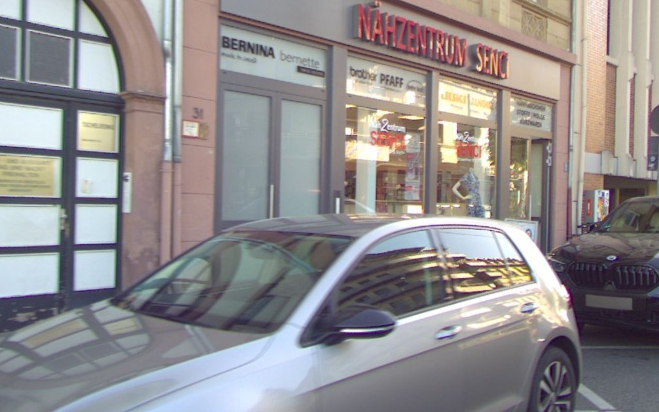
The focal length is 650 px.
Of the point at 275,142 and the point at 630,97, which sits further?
the point at 630,97

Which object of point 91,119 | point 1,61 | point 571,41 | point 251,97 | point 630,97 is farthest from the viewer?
point 630,97

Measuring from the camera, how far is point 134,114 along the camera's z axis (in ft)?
23.1

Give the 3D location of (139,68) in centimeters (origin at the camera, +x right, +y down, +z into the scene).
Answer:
(-211, -147, 700)

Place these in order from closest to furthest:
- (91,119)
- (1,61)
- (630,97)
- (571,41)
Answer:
(1,61) → (91,119) → (571,41) → (630,97)

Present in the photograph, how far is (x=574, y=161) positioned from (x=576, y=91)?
4.87 ft

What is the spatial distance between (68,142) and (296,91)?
3.31 meters

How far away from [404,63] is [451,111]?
1.45 m

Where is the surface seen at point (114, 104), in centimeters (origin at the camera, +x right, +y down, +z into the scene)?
(-241, -109, 702)

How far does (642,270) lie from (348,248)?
5.01m

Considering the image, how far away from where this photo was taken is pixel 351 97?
9672 millimetres

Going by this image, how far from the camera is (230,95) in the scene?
8.01 meters

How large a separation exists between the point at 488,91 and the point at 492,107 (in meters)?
0.31

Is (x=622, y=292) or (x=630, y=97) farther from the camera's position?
(x=630, y=97)

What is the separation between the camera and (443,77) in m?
11.6

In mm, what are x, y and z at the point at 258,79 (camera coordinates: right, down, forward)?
(-931, -1572, 8325)

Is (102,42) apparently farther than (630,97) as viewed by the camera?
No

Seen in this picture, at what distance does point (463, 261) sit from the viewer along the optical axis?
3668mm

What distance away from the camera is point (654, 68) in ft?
60.3

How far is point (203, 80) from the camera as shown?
300 inches

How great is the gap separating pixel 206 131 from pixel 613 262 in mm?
4652

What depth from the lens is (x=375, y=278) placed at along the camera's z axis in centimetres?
520

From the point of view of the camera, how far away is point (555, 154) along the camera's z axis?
51.1ft
